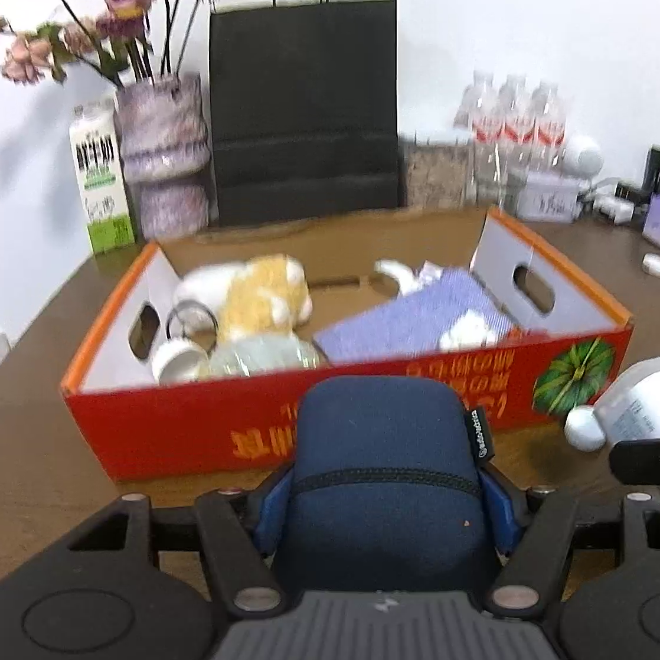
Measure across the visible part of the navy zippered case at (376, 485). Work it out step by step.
Physical size ~ 5.5 cm
Endpoints: (292, 484), (482, 488)
Size in pixels = sqrt((482 - 292)**2 + (488 - 484)**2) = 190 px
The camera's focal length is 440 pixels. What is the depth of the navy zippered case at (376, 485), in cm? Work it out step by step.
Distance from the camera = focal length * physical size / size in pixels = 440 * 5.5 / 190 = 12.7 cm
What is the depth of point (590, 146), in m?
0.650
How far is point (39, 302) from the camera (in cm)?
67.3
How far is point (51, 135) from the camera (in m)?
0.513
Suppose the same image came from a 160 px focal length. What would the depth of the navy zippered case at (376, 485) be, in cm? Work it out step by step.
Distance from the camera = focal length * physical size / size in pixels = 160 * 5.5 / 190 = 4.6 cm
